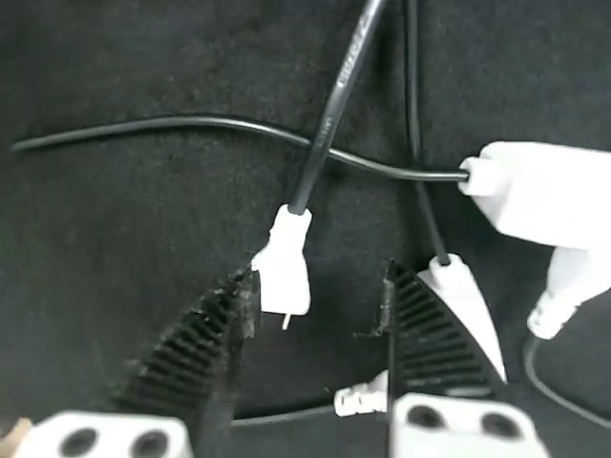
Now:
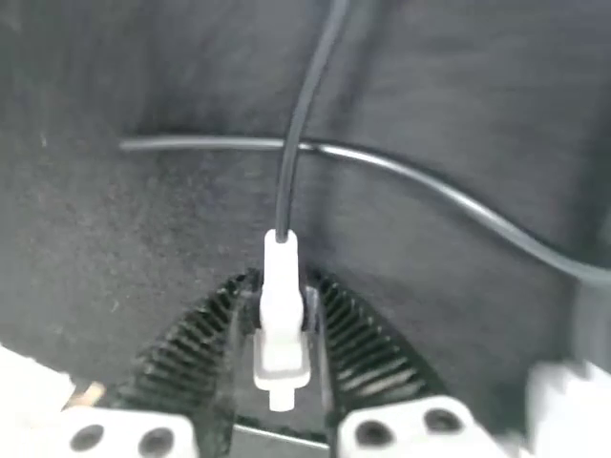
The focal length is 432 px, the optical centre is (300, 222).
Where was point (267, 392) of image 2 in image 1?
hidden
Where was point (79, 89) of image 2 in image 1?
out of view
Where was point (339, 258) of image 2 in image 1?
[227, 218]
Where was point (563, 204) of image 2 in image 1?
[379, 130]
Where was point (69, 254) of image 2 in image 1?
out of view
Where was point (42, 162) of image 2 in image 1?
out of view
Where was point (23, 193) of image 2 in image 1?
out of view
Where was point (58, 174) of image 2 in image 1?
out of view
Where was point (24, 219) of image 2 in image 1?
out of view
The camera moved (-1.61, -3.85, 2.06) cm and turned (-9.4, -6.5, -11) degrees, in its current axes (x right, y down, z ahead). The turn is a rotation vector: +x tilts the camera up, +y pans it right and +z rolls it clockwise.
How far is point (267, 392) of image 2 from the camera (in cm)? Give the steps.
Match in image 1: hidden, so can't triangulate
Depth by eye ≈ 16.8 cm
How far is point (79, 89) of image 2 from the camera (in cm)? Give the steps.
Match in image 1: out of view, so can't triangulate
Depth by eye ≈ 11.0 cm
